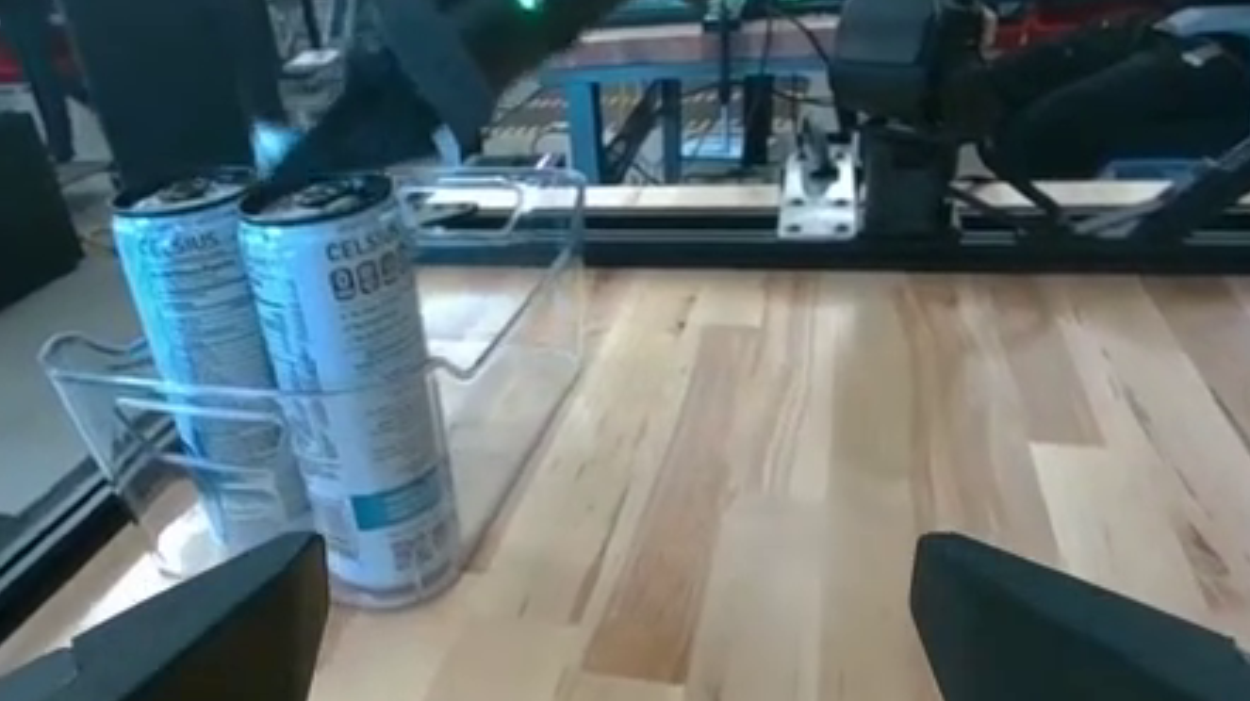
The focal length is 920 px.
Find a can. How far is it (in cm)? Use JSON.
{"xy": [326, 238], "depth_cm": 30.1}
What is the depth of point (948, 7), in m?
0.510
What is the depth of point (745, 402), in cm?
47.8
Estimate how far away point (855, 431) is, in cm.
44.4
